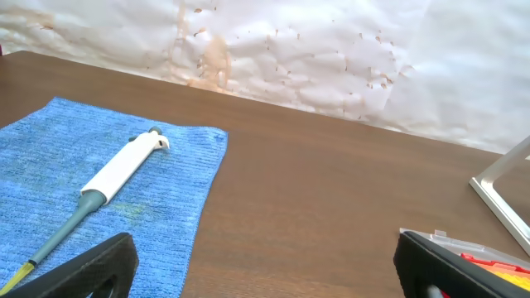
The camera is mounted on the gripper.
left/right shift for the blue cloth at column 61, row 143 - 286 mm left
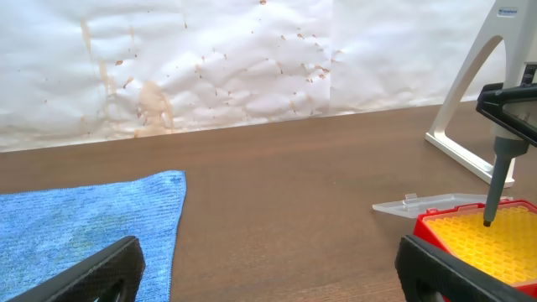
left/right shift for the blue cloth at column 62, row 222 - 284 mm left
